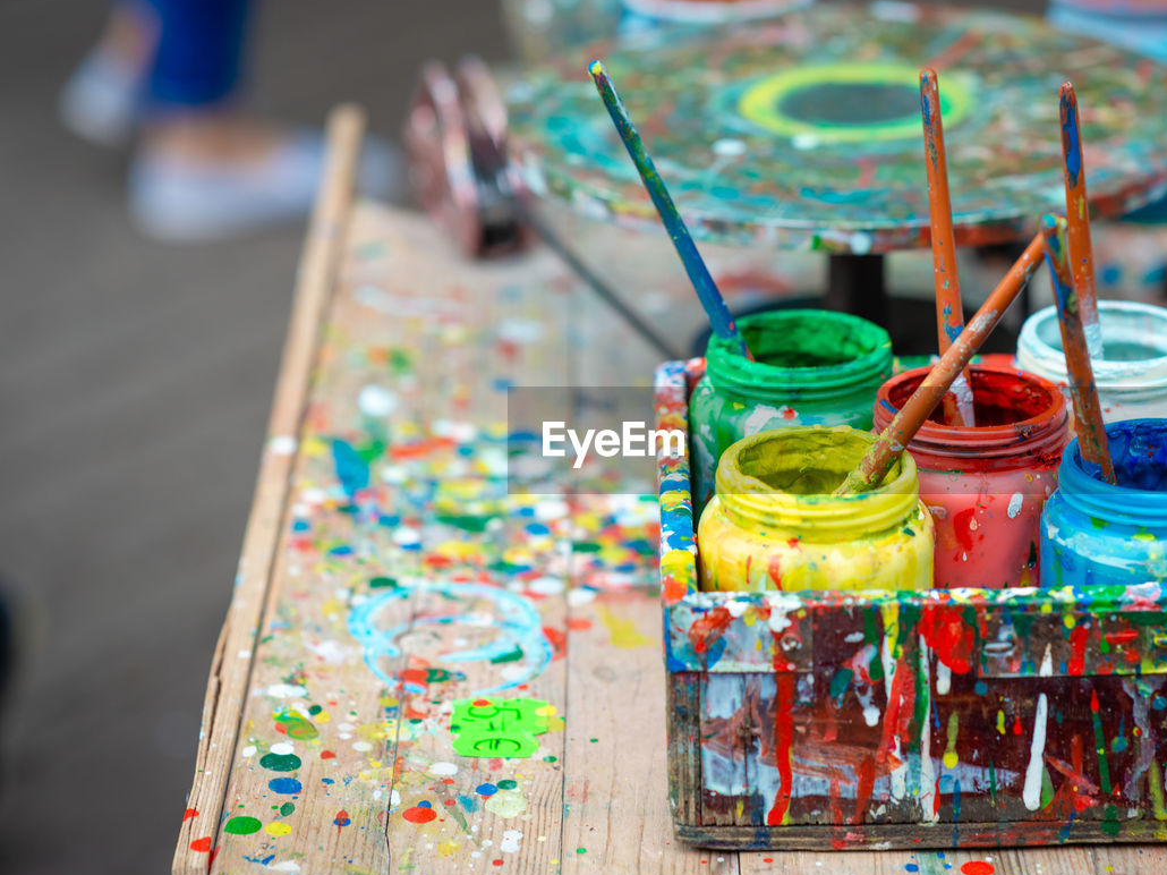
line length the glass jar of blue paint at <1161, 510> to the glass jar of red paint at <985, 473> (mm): 80
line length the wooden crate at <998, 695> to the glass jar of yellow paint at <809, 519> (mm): 90
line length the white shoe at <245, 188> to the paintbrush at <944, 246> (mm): 1350
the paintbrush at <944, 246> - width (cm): 0.9
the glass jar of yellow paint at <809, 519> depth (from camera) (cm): 89.8
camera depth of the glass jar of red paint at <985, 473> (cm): 95.2
